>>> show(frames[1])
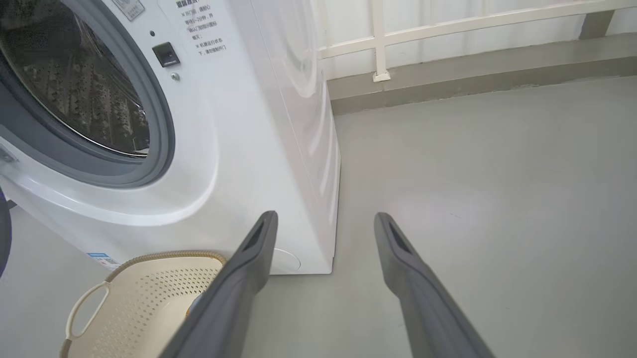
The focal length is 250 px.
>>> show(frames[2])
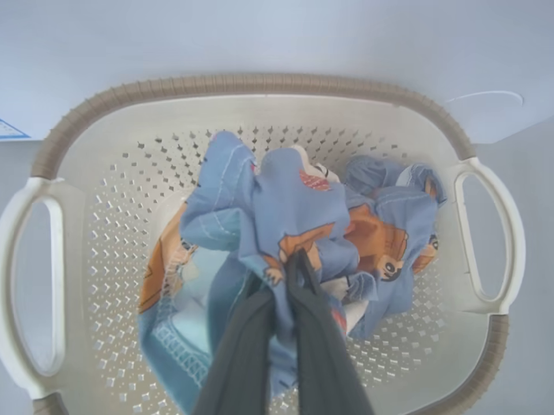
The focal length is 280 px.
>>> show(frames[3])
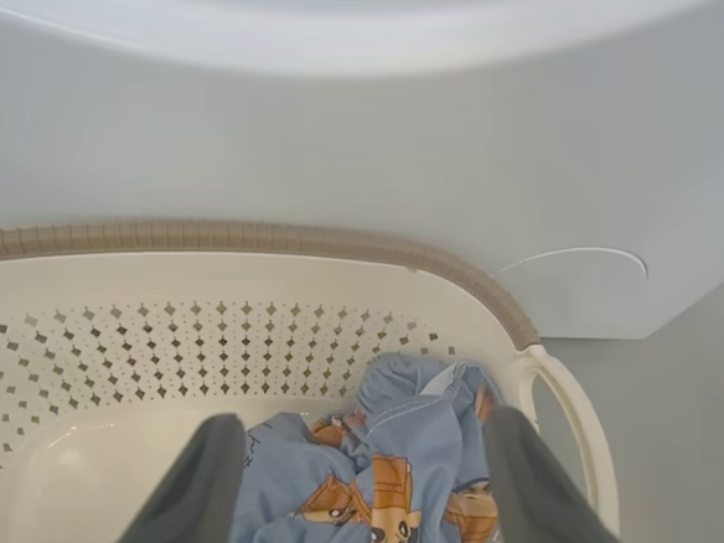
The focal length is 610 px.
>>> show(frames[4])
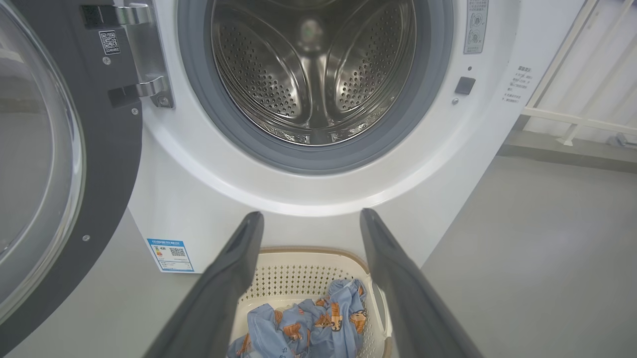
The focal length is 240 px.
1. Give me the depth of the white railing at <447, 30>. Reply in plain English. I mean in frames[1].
I'd say 92.4 centimeters.
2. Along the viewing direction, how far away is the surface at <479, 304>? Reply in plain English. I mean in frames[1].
About 40.6 centimeters.
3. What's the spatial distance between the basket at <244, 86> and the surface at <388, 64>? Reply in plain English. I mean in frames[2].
Somewhere around 9.1 centimeters.
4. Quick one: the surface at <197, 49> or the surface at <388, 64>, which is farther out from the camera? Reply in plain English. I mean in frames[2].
That would be the surface at <388, 64>.
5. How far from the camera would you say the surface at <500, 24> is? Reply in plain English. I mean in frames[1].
It's 89.2 centimeters away.
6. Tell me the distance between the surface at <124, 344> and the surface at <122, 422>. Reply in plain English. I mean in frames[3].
Roughly 6.3 centimeters in a straight line.
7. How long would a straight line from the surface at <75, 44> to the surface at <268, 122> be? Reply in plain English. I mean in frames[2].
Just about 11.6 centimeters.
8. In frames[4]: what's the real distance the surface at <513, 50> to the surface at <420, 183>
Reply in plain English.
My estimate is 20.9 centimeters.
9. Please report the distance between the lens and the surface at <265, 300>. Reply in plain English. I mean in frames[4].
About 50.3 centimeters from the camera.
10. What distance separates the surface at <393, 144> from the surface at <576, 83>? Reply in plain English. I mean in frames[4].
That's roughly 131.7 centimeters.
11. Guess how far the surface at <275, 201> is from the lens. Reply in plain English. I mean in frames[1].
Somewhere near 35.5 centimeters.
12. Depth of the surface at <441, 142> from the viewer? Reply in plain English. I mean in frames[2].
The depth is 19.7 centimeters.
